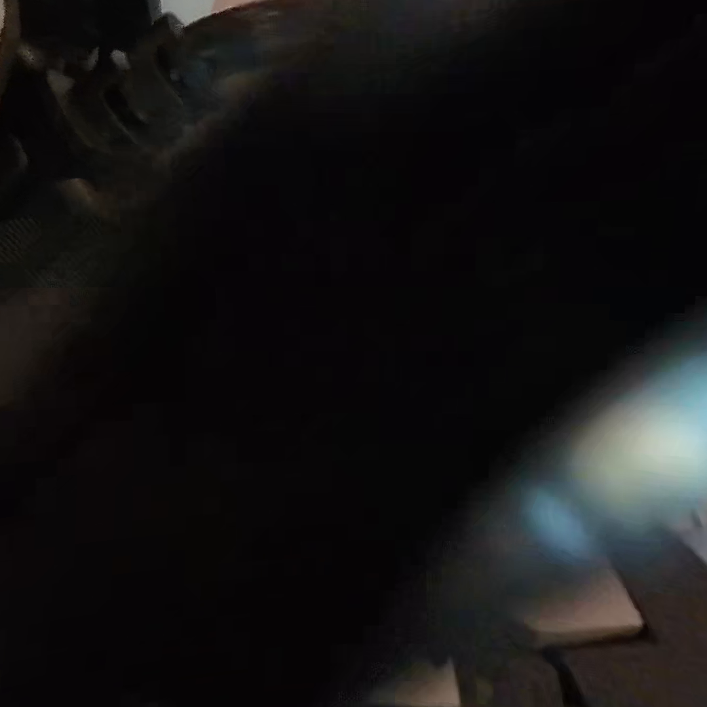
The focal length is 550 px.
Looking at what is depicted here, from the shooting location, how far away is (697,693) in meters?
0.05

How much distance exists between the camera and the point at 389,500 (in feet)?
0.21

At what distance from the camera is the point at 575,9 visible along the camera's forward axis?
0.130 feet

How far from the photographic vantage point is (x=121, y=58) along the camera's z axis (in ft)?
0.29

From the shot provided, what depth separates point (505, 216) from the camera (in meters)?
0.04

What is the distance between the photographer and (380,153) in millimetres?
53

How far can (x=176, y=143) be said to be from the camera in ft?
0.31

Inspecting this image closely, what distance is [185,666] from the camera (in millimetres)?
60
